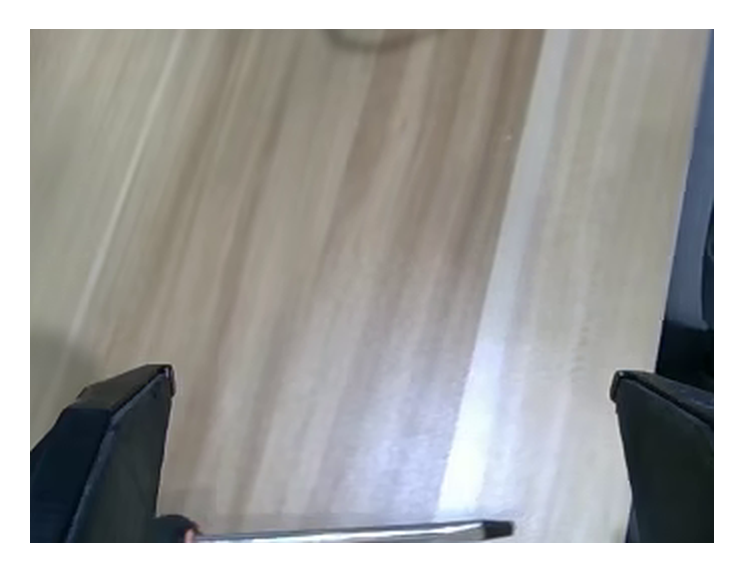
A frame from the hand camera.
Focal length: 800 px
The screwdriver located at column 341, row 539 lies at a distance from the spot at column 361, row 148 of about 0.133 m.
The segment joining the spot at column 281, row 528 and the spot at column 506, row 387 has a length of 0.081 m.
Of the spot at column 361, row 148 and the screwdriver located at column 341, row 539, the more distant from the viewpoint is the spot at column 361, row 148.
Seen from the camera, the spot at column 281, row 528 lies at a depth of 0.235 m.
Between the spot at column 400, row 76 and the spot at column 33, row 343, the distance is 0.161 m.
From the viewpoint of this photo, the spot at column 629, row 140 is 0.262 m away.
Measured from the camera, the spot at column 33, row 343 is 0.274 m away.
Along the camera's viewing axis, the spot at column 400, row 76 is 0.287 m out.
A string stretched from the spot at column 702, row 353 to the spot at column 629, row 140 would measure 0.527 m.
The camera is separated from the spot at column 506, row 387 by 0.239 m.
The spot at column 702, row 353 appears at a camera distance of 0.729 m.
